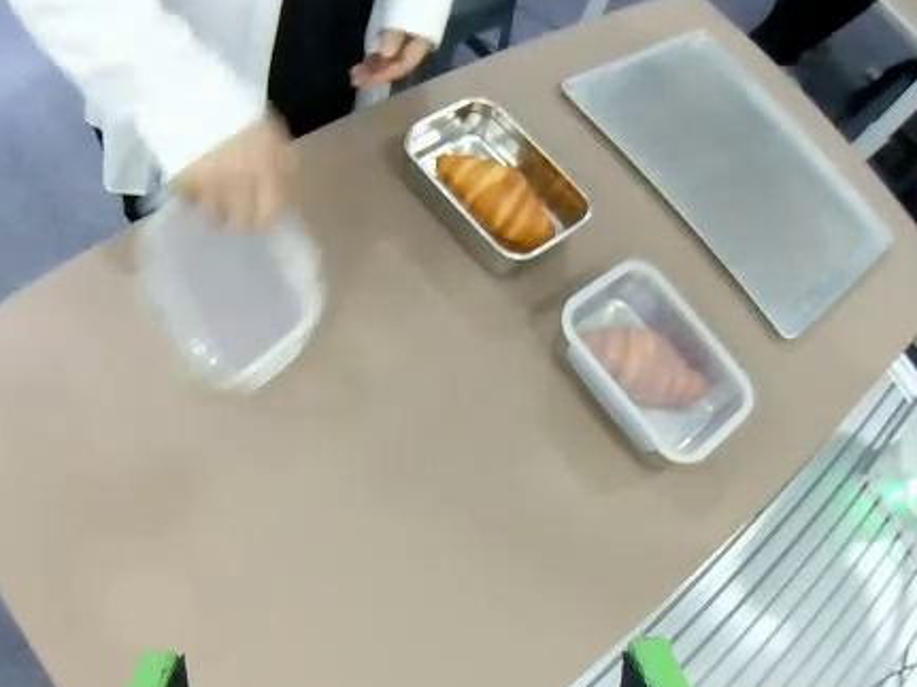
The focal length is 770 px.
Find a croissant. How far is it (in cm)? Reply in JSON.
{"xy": [494, 190], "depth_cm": 73.6}
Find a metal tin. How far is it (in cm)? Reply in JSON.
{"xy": [475, 126], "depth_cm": 78.5}
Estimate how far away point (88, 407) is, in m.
0.650
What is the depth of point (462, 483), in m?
0.688
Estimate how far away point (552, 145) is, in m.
0.825
